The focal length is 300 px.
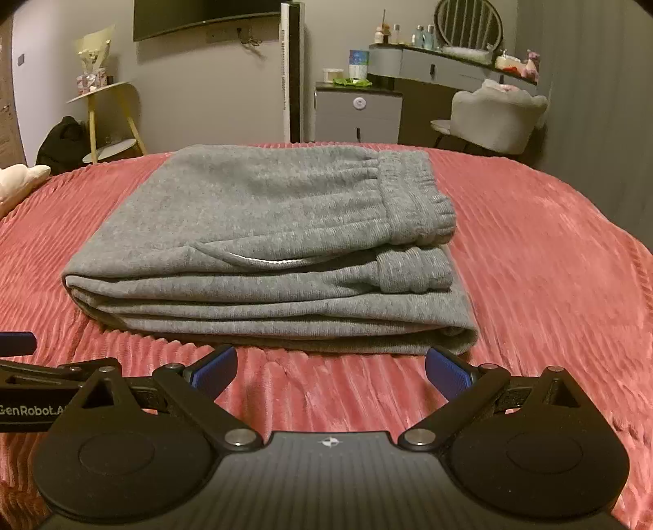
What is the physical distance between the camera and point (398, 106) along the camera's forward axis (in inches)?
47.92

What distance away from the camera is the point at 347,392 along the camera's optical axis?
0.17 m

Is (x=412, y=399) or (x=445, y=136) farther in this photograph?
(x=445, y=136)

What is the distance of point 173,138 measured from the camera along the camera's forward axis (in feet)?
5.28

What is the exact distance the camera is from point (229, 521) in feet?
0.11

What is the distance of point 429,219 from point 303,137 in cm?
147.6

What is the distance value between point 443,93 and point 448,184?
114.2 centimetres

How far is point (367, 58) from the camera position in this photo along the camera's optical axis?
4.259ft

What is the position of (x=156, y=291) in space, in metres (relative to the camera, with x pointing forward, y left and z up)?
(0.175, 0.112, -0.010)

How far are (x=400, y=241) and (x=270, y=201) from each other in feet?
0.43

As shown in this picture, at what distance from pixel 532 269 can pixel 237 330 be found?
0.929 feet

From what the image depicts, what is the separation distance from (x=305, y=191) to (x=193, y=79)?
1.77 meters

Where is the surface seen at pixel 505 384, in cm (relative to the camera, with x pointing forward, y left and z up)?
(7.6, -5.2, -3.2)

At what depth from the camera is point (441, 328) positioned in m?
0.19

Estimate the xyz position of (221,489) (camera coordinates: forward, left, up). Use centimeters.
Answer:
(4.1, 1.9, -3.7)

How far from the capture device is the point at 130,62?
1245 millimetres

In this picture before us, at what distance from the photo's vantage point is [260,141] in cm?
168.0

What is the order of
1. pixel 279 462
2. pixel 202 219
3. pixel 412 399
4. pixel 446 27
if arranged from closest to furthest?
pixel 279 462 < pixel 412 399 < pixel 202 219 < pixel 446 27

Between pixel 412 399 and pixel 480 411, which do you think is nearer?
pixel 480 411

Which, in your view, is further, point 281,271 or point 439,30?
point 439,30

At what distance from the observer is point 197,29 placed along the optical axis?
1.21 m

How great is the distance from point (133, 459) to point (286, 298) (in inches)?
5.53

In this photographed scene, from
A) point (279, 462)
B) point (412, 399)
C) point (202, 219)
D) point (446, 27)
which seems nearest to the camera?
point (279, 462)
